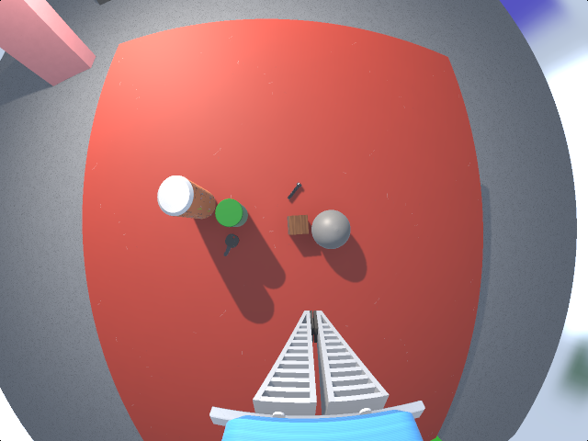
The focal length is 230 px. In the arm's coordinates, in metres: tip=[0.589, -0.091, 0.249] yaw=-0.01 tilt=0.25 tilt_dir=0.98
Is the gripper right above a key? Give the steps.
Key: at (231, 243)
Spot straight below the gripper: (285, 262)
Gap right in the image ≈ -0.098 m
Gap up in the image ≈ 0.035 m
Image right, in the arm's axes = (cos(yaw), sin(yaw)) = (cos(-0.01), sin(-0.01)) = (1.000, -0.010)
Image up, in the arm's axes = (-sin(yaw), cos(yaw)) = (0.010, 1.000)
Move = gap right × image right + gap up × image up = -0.098 × (1.000, -0.010) + 0.035 × (0.010, 1.000) = (-0.098, 0.036) m
New position = tip + move = (0.589, -0.091) + (-0.098, 0.036) = (0.491, -0.055) m
Distance to move = √((-0.098)² + 0.036²) = 0.104 m
Lined up (within 0.02 m)? 0.104 ≥ 0.02, so no
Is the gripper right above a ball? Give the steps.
Ball: at (331, 229)
Spot straight below the gripper: (285, 262)
Gap right in the image ≈ 0.065 m
Gap up in the image ≈ 0.063 m
Image right, in the arm's axes = (cos(yaw), sin(yaw)) = (cos(-0.01), sin(-0.01)) = (1.000, -0.010)
Image up, in the arm's axes = (-sin(yaw), cos(yaw)) = (0.010, 1.000)
Move = gap right × image right + gap up × image up = 0.065 × (1.000, -0.010) + 0.063 × (0.010, 1.000) = (0.066, 0.062) m
New position = tip + move = (0.589, -0.091) + (0.066, 0.062) = (0.655, -0.029) m
Distance to move = √(0.066² + 0.062²) = 0.091 m
Lined up (within 0.02 m)? 0.091 ≥ 0.02, so no
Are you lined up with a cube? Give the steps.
Cube: at (298, 224)
Spot straight below the gripper: (285, 262)
Gap right in the image ≈ 0.018 m
Gap up in the image ≈ 0.069 m
Image right, in the arm's axes = (cos(yaw), sin(yaw)) = (cos(-0.01), sin(-0.01)) = (1.000, -0.010)
Image up, in the arm's axes = (-sin(yaw), cos(yaw)) = (0.010, 1.000)
Move = gap right × image right + gap up × image up = 0.018 × (1.000, -0.010) + 0.069 × (0.010, 1.000) = (0.019, 0.069) m
New position = tip + move = (0.589, -0.091) + (0.019, 0.069) = (0.608, -0.022) m
Distance to move = √(0.019² + 0.069²) = 0.072 m
Lined up (within 0.02 m)? 0.072 ≥ 0.02, so no
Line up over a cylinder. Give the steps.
Cylinder: at (231, 213)
Spot straight below the gripper: (285, 262)
Gap right in the image ≈ -0.086 m
Gap up in the image ≈ 0.084 m
Image right, in the arm's axes = (cos(yaw), sin(yaw)) = (cos(-0.01), sin(-0.01)) = (1.000, -0.010)
Image up, in the arm's axes = (-sin(yaw), cos(yaw)) = (0.010, 1.000)
Move = gap right × image right + gap up × image up = -0.086 × (1.000, -0.010) + 0.084 × (0.010, 1.000) = (-0.085, 0.085) m
New position = tip + move = (0.589, -0.091) + (-0.085, 0.085) = (0.504, -0.006) m
Distance to move = √((-0.085)² + 0.085²) = 0.120 m
Already lined up (within 0.02 m)? 0.120 ≥ 0.02, so no
